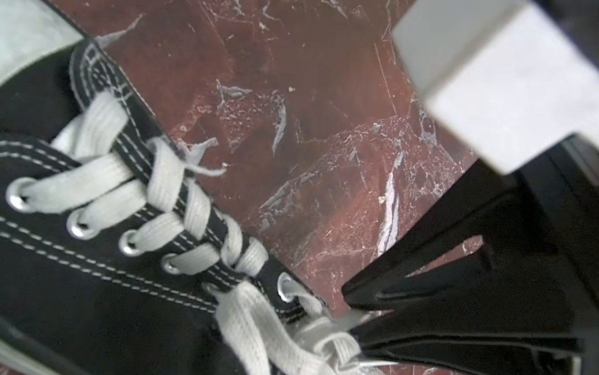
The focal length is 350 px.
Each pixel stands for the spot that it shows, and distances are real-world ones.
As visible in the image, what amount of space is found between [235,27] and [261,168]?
8.1 cm

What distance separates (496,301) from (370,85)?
213 mm

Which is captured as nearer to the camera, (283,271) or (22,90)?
(22,90)

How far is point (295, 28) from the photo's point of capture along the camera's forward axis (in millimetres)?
248

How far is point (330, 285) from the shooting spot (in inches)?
8.44

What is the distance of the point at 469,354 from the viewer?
0.138m

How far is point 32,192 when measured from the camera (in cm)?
9.2

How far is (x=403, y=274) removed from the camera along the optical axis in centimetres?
14.7

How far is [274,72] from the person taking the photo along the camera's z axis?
0.224 m

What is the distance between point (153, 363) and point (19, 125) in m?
0.080

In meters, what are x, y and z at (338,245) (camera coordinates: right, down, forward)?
(0.023, 0.035, 0.227)

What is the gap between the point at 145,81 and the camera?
16.4cm

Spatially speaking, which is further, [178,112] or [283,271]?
[178,112]

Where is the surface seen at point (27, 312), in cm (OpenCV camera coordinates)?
(-7.9, 3.4, 9.2)

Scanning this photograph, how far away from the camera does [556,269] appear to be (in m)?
0.105
